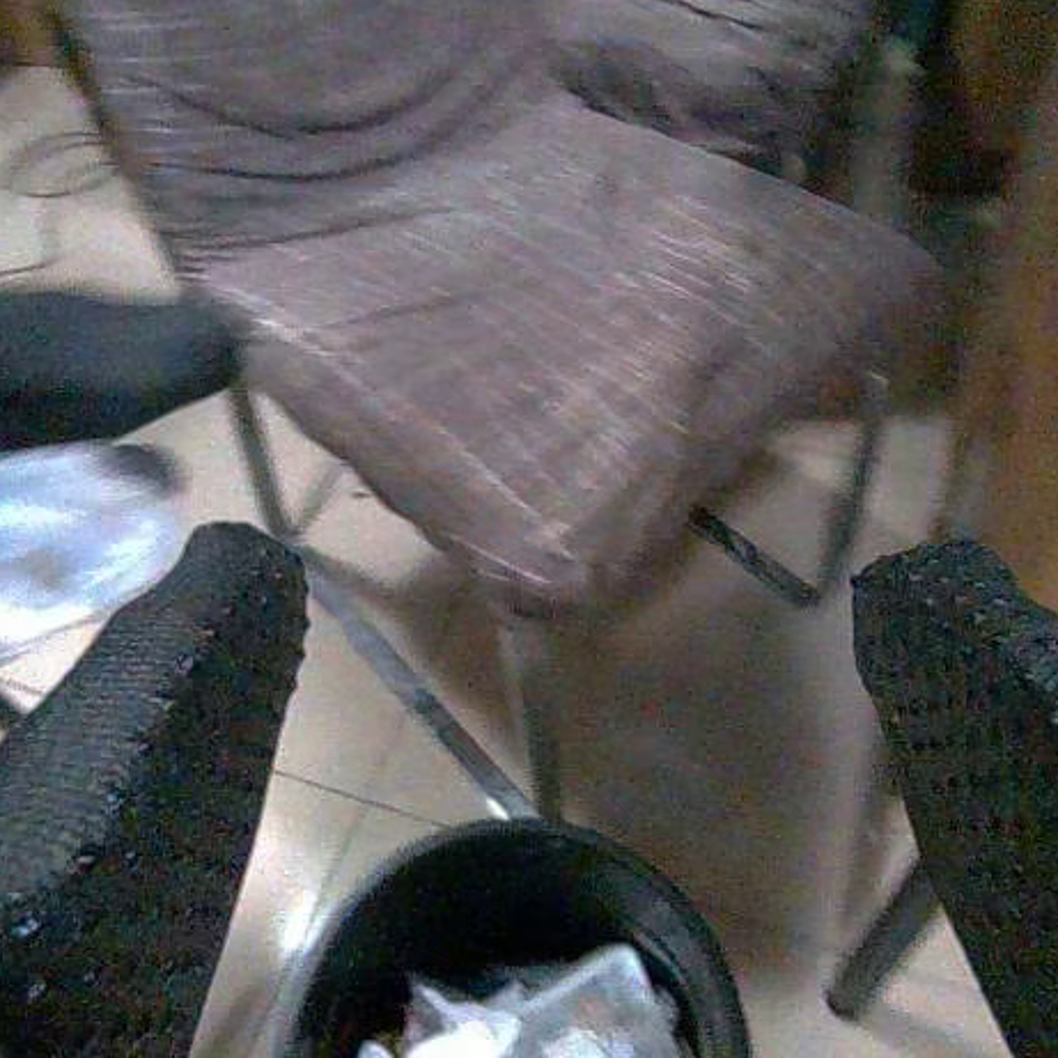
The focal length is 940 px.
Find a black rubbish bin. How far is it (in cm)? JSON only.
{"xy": [402, 930], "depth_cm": 57.6}
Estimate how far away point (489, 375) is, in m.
0.530
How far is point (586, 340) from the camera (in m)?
0.541
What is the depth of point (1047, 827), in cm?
6.9
